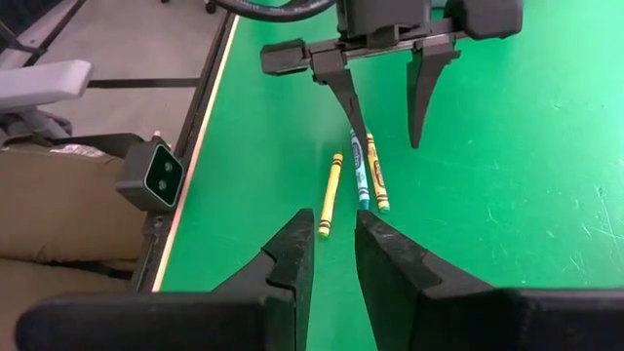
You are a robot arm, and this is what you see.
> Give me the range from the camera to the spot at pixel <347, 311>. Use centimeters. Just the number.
22.4
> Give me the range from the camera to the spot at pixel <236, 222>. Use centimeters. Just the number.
26.9
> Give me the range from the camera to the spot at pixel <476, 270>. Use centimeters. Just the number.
23.1
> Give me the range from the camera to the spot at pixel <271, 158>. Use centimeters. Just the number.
30.2
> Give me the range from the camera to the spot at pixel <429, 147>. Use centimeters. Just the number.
29.2
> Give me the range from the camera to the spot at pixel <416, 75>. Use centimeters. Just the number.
23.9
